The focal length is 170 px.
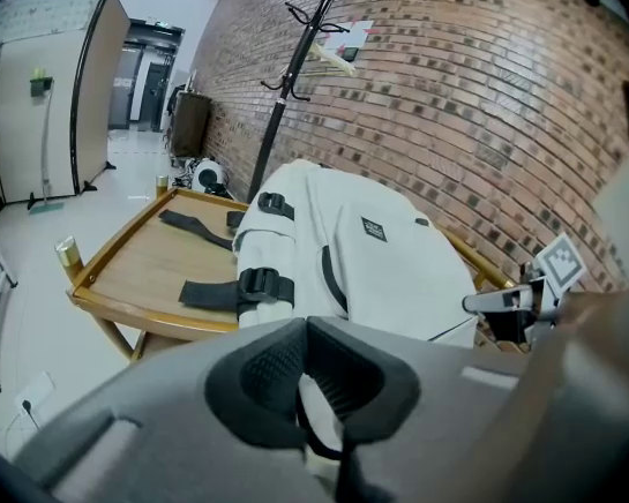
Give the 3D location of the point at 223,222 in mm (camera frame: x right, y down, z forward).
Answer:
(-165, -52, 288)

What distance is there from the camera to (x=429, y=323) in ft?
0.60

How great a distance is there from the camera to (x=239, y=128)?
1.36 m

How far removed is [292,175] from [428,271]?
0.26 m

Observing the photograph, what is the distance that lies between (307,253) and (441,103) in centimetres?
83.2

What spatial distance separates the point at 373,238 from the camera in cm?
21.2

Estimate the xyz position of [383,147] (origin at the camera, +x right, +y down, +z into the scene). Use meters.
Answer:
(0.317, -0.463, 0.673)

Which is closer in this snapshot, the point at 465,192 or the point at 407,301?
the point at 407,301

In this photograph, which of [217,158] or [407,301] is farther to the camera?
[217,158]

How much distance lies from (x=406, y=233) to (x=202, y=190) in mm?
1798

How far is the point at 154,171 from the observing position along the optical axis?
1647 mm

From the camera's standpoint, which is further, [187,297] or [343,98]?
[343,98]

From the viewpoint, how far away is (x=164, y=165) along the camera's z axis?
1810 mm

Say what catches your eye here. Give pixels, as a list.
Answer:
- black coat rack [296, 47]

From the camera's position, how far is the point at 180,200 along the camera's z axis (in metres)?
0.28

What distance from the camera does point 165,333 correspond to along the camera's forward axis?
0.12m

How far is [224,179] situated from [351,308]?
1.93 m

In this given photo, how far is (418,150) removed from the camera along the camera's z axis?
590mm
